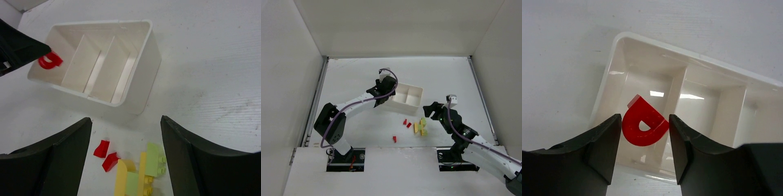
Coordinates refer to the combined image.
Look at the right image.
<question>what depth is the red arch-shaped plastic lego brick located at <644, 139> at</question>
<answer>The distance between the lens and the red arch-shaped plastic lego brick located at <644, 139> is 0.167m.</answer>
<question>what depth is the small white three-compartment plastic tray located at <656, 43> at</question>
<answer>The distance between the lens and the small white three-compartment plastic tray located at <656, 43> is 0.172m.</answer>
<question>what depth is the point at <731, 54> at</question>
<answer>The distance between the lens and the point at <731, 54> is 0.282m.</answer>
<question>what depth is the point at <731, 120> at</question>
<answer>The distance between the lens and the point at <731, 120> is 0.217m.</answer>
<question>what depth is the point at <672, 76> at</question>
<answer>The distance between the lens and the point at <672, 76> is 0.255m.</answer>
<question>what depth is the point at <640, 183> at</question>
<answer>The distance between the lens and the point at <640, 183> is 0.254m.</answer>
